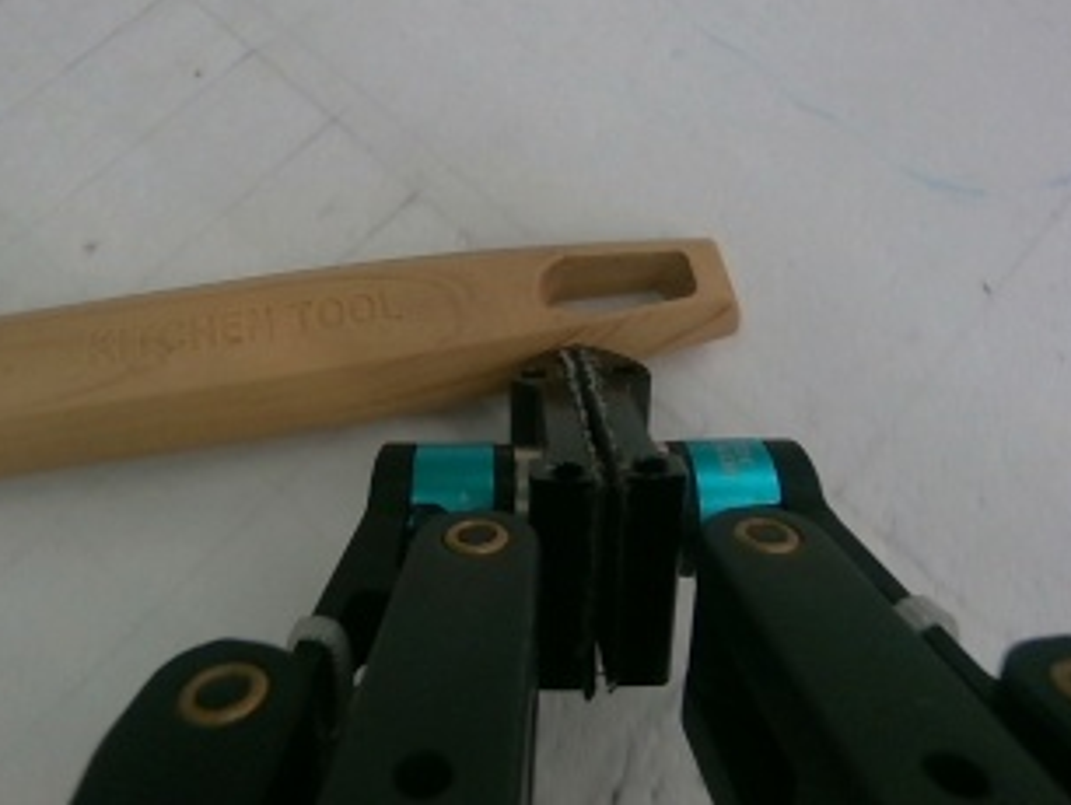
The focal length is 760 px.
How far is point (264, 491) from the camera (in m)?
0.109
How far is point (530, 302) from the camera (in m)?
0.093
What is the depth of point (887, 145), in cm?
13.0
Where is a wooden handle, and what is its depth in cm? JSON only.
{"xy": [162, 372], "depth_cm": 9.9}
